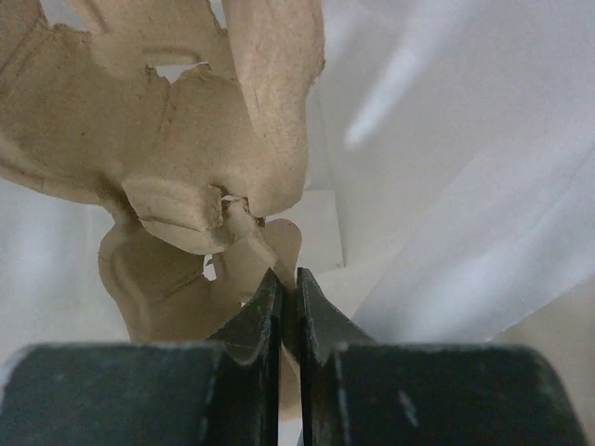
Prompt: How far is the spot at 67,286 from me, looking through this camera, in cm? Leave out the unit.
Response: 26.8

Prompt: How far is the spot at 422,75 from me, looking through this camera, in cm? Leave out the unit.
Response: 21.3

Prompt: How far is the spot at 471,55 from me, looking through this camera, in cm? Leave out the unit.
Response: 21.1

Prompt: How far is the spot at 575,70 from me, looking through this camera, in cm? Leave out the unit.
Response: 22.4

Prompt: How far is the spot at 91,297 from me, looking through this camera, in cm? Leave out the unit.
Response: 27.4

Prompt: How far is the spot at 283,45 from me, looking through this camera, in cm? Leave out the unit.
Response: 8.3

